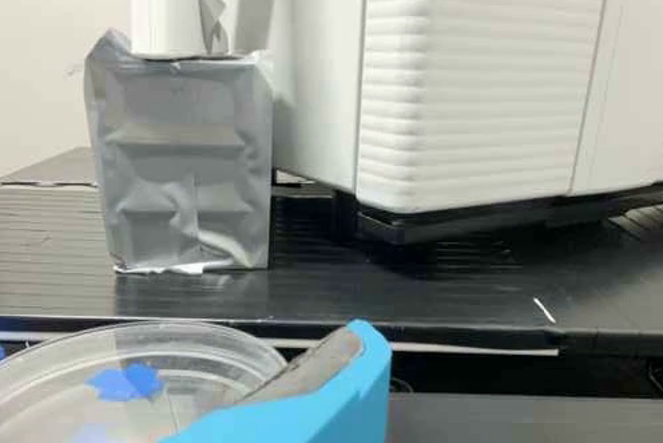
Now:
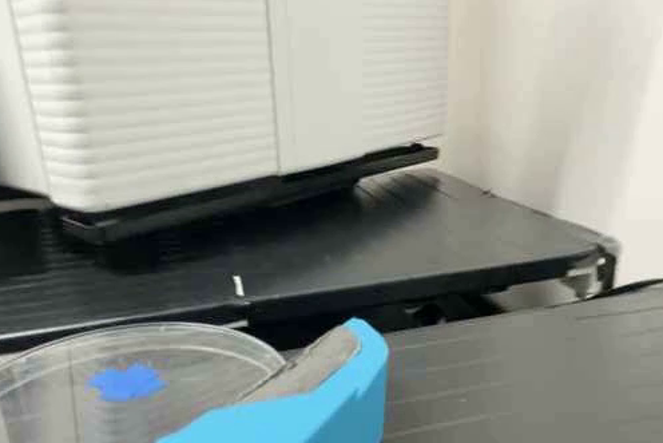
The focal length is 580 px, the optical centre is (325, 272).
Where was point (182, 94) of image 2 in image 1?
[504, 104]
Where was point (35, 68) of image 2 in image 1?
[378, 69]
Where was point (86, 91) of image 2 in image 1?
[427, 95]
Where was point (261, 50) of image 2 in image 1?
[584, 64]
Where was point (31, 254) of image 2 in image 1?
[308, 243]
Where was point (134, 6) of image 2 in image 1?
[486, 12]
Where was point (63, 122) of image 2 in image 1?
[394, 123]
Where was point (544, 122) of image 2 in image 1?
out of view
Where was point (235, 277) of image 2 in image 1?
[535, 300]
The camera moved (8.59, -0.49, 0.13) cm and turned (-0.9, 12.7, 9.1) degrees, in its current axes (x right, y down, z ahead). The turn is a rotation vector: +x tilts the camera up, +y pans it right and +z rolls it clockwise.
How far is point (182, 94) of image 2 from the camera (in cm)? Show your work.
Same point in image 1: (504, 104)
Lens distortion: small
With the camera's turn undone = (504, 104) rotated by (0.9, -12.7, -9.1) degrees = (343, 85)
Parallax in x = 343 - 182 = 161 px
Pixels from centre = 343 - 325 = 18 px
Depth = (focal length × move right - pixels from centre × move ahead) / parallax = (580 × 8.59 - 18 × 0.13) / 161 = (4982.2 - 2.34) / 161 = 4979.86 / 161 = 30.9 cm
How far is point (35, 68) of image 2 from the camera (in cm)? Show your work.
Same point in image 1: (378, 69)
Lens distortion: small
With the camera's turn undone = (378, 69) rotated by (0.9, -12.7, -9.1) degrees = (215, 61)
Parallax in x = 215 - 35 = 180 px
Pixels from centre = 215 - 325 = -110 px
Depth = (focal length × move right - pixels from centre × move ahead) / parallax = (580 × 8.59 - (-110) × 0.13) / 180 = (4982.2 - (-14.3)) / 180 = 4996.5 / 180 = 27.8 cm
